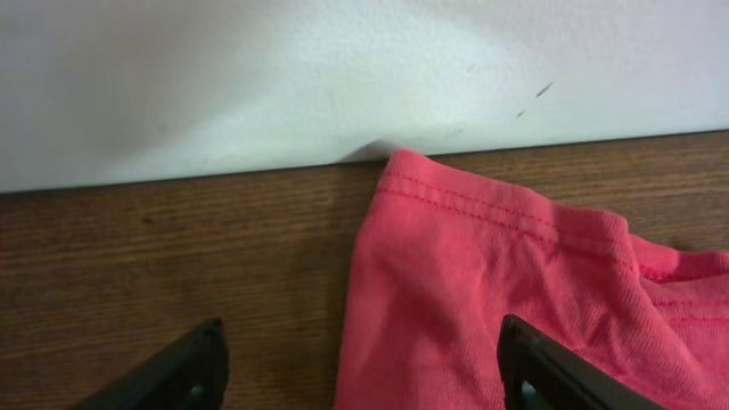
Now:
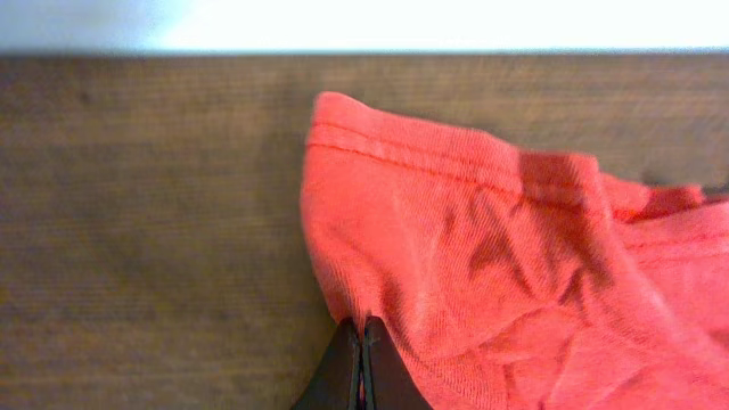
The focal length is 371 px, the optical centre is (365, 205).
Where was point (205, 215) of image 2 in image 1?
[251, 320]
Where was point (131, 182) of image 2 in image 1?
[187, 294]
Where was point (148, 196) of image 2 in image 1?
[201, 305]
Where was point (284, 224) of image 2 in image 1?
[320, 324]
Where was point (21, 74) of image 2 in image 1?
[99, 206]
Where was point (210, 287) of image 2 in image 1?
[257, 388]
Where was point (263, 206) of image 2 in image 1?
[301, 308]
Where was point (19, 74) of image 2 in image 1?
[98, 206]
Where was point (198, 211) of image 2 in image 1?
[245, 316]
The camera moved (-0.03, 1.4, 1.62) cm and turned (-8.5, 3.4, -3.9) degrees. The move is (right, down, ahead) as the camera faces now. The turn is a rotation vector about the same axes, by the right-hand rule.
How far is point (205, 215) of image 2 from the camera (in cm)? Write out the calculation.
Same point in image 1: (251, 320)
Lens distortion: small
Corrected for the turn = (251, 320) rotated by (8.5, -3.4, 3.9) degrees = (225, 255)
Parallax in y = 255 - 215 = 40 px
Pixels from centre = 255 - 205 = 50 px
Depth = (focal length * move down - pixels from centre * move ahead) / parallax = (371 * 1.4 - 50 * 1.62) / 40 = (519.4 - 81) / 40 = 438.4 / 40 = 11.0 cm
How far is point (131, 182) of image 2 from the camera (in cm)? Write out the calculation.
Same point in image 1: (187, 294)
Lens distortion: small
Corrected for the turn = (187, 294) rotated by (8.5, -3.4, 3.9) degrees = (160, 226)
Parallax in y = 226 - 182 = 44 px
Pixels from centre = 226 - 205 = 21 px
Depth = (focal length * move down - pixels from centre * move ahead) / parallax = (371 * 1.4 - 21 * 1.62) / 44 = (519.4 - 34.02) / 44 = 485.38 / 44 = 11.0 cm
